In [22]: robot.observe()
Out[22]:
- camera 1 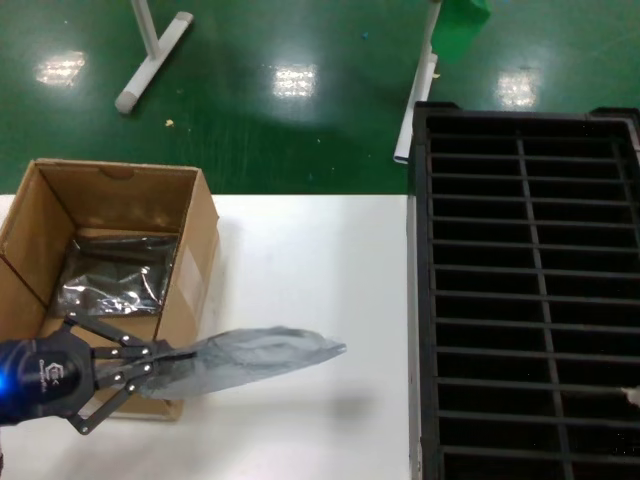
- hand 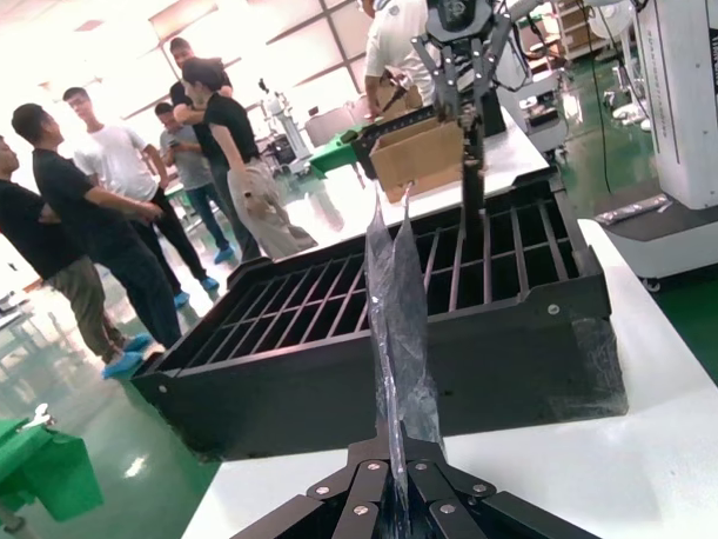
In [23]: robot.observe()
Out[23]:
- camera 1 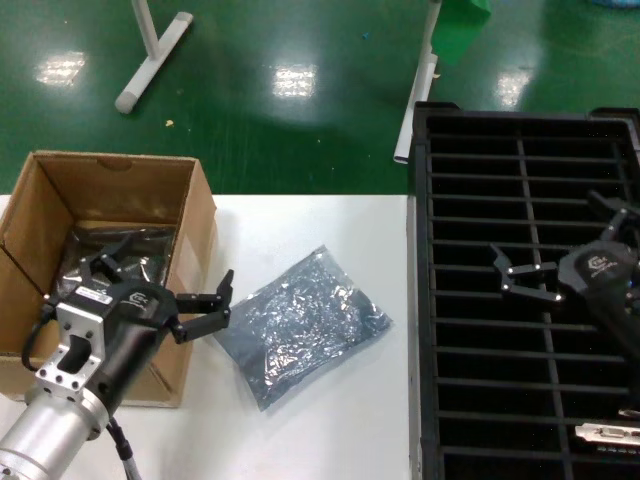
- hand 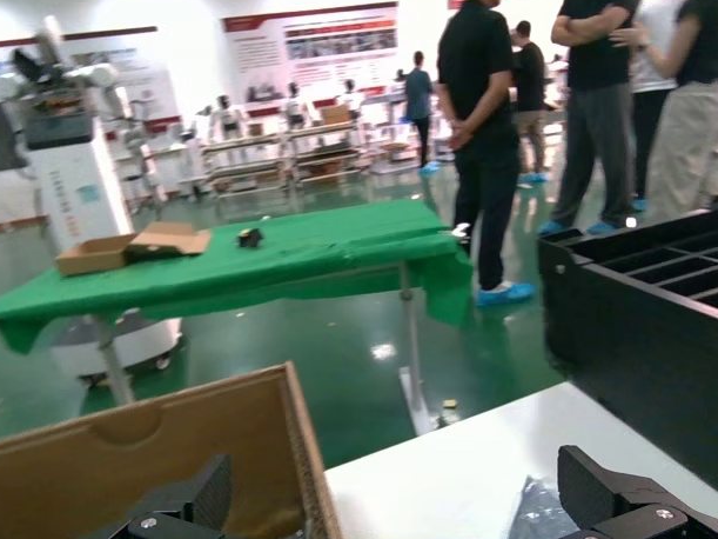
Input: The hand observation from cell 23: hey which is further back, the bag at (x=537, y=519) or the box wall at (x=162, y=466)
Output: Given the bag at (x=537, y=519) and the box wall at (x=162, y=466), the farther one from the lens is the bag.
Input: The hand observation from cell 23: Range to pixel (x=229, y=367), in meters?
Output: From where the picture was taken, pixel (x=229, y=367) is about 2.1 meters away.
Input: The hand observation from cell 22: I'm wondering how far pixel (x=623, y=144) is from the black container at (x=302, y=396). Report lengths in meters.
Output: The black container at (x=302, y=396) and pixel (x=623, y=144) sit about 3.4 meters from each other.
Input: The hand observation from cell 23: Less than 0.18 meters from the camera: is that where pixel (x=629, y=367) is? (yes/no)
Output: no
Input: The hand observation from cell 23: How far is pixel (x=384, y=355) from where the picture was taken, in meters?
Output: The distance between the camera and pixel (x=384, y=355) comes out to 2.0 meters.
